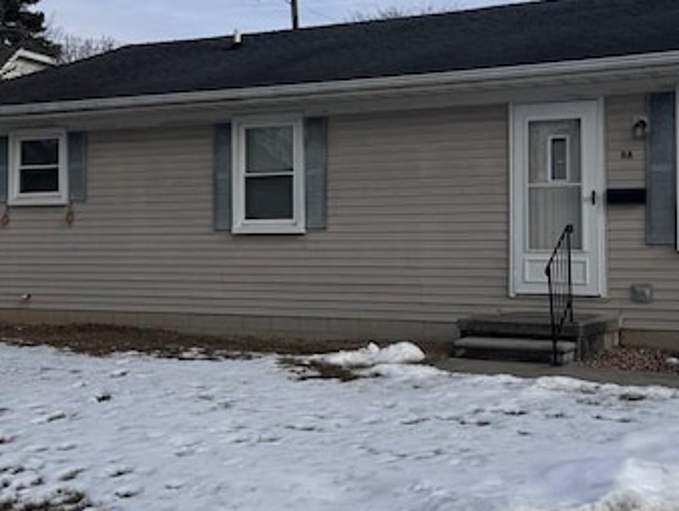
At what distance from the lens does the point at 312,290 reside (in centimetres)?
1172

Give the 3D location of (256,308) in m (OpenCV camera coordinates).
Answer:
(-0.96, 0.61, 12.03)

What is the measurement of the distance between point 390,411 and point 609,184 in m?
4.14

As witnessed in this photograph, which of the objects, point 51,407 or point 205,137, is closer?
point 51,407

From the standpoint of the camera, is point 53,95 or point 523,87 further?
point 53,95

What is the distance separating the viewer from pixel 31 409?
24.6 ft

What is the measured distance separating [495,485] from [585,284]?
5.61 meters

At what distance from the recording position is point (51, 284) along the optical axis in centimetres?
1338

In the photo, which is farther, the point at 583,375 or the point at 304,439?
the point at 583,375

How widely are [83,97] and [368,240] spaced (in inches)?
159

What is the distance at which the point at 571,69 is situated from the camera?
976 cm

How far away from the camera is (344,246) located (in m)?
11.5

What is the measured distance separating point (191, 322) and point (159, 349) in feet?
5.15

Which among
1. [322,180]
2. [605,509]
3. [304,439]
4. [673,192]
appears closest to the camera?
[605,509]

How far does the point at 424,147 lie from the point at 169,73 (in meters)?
4.12

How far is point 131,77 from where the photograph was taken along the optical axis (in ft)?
44.6

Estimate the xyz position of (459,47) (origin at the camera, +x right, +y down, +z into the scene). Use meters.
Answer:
(1.34, -2.33, 11.55)

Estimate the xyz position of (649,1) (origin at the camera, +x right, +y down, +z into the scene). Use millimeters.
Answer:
(3621, -2964, 12010)

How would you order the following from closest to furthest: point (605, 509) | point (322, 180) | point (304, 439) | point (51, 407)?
point (605, 509) → point (304, 439) → point (51, 407) → point (322, 180)

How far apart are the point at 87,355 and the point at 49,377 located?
1470 millimetres

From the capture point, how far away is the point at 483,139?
423 inches

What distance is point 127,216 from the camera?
1283 centimetres

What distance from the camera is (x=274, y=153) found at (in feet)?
39.3
